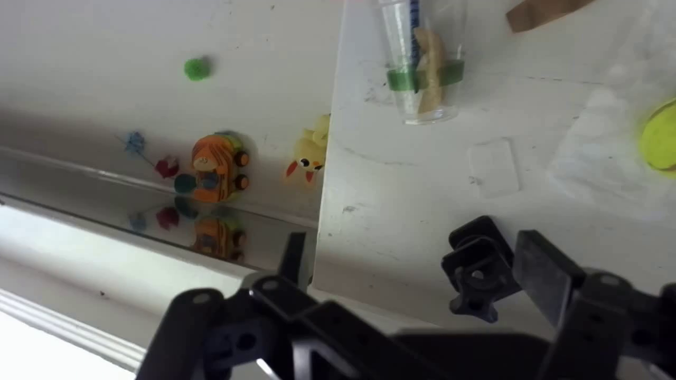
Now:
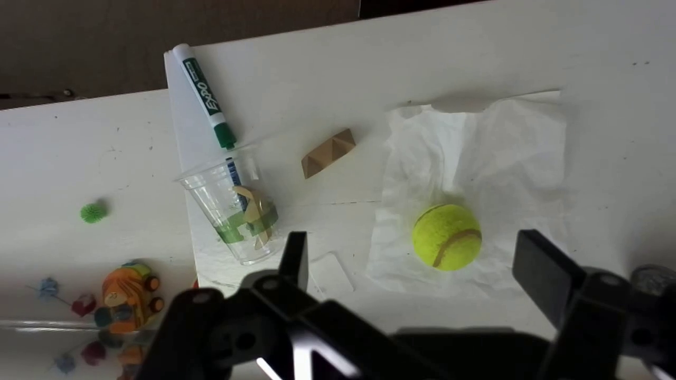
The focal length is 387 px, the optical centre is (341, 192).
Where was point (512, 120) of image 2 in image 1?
out of view
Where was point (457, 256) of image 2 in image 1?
out of view
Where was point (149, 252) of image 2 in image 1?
[245, 125]
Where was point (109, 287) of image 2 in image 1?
[200, 151]
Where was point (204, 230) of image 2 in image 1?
[352, 84]
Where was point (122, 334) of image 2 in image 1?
[200, 205]
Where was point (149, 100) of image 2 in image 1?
out of view
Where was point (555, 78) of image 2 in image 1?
out of view
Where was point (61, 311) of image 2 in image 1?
[144, 168]
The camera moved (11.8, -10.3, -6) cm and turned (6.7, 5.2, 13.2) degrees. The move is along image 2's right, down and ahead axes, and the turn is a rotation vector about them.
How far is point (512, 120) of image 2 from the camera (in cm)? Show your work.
In image 1: out of view, so can't triangulate
Depth: about 36.0 cm
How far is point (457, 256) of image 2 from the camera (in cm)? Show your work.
In image 1: out of view, so can't triangulate
Depth: about 34.2 cm
